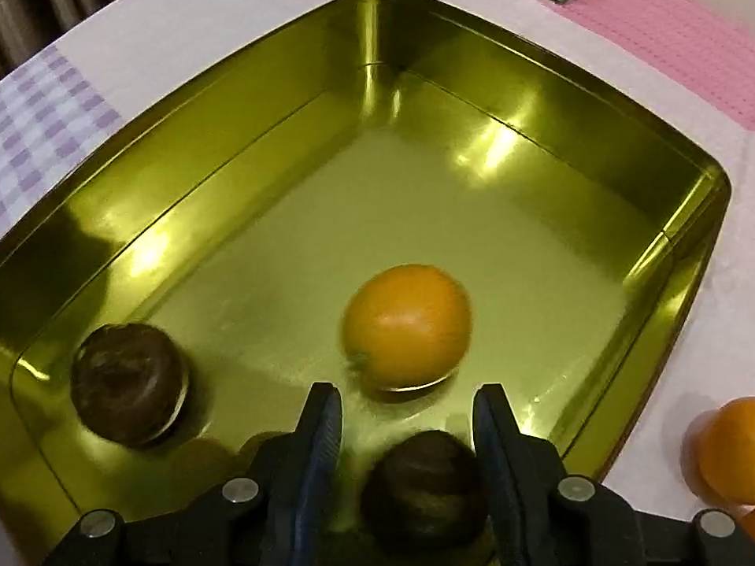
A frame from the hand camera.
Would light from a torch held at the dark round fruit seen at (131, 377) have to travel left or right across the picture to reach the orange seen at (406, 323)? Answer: right
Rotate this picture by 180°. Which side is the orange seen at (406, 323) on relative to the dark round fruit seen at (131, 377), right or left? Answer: left
